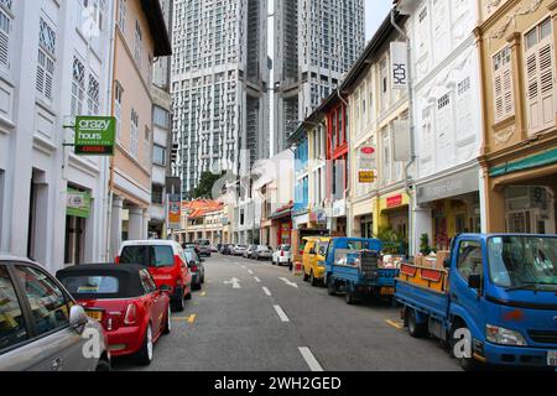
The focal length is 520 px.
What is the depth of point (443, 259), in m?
9.867
